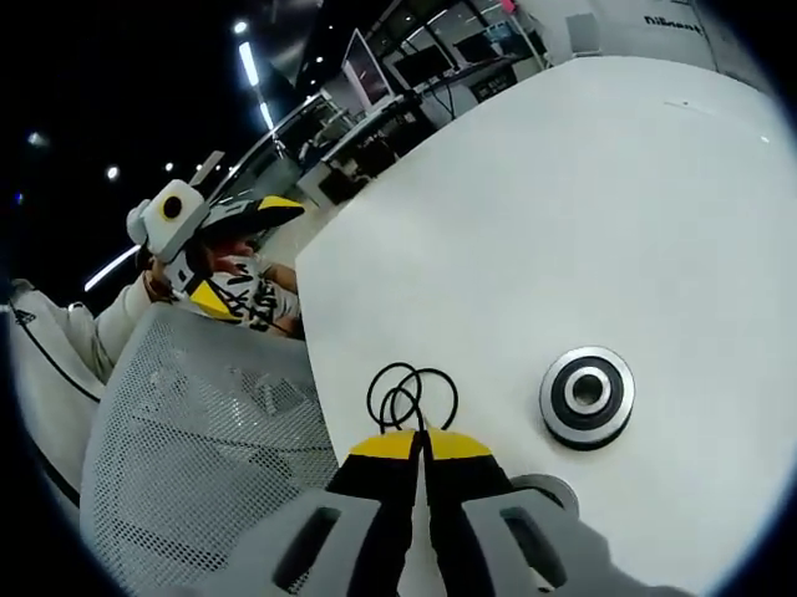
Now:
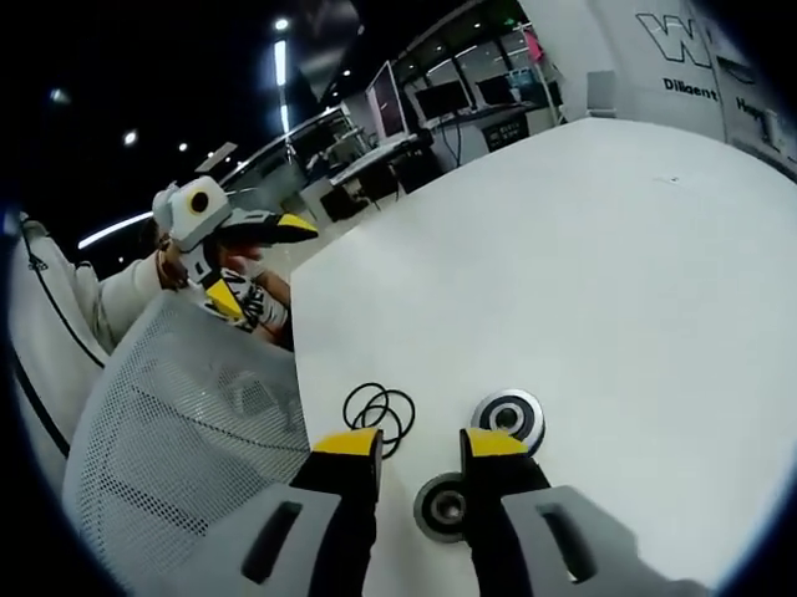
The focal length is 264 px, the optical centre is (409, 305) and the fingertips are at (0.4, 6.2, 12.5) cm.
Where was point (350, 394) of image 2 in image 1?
[374, 379]
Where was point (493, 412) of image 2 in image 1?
[569, 381]
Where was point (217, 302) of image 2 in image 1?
[203, 306]
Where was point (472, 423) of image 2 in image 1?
[541, 402]
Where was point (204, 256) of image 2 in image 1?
[187, 262]
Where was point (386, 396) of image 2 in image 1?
[418, 377]
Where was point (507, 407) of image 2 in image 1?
[587, 373]
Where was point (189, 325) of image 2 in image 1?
[185, 334]
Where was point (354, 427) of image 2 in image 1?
[382, 421]
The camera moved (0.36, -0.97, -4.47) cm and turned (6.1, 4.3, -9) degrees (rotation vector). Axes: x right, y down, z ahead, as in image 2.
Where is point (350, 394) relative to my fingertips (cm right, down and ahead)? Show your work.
Match in image 1: (374, 379)
Lens distortion: too large to triangulate
Depth by eye ≈ 21.7 cm
Right of the camera ≈ -5.1 cm
Down from the camera ≈ 7.8 cm
From the fingertips = (right, down, depth) - fingertips = (-5.1, 7.8, 21.7) - (0.4, 6.2, 12.5) = (-5.5, 1.6, 9.2) cm
Is that point where the fingertips would close? no
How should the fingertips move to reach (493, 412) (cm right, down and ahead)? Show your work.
Match in image 1: (569, 381)
Lens distortion: too large to triangulate
Depth by eye ≈ 13.5 cm
Right of the camera ≈ 4.7 cm
Down from the camera ≈ 6.0 cm
From the fingertips = (right, down, depth) - fingertips = (4.7, 6.0, 13.5) - (0.4, 6.2, 12.5) = (4.3, -0.2, 1.0) cm
Is that point where the fingertips would close? maybe
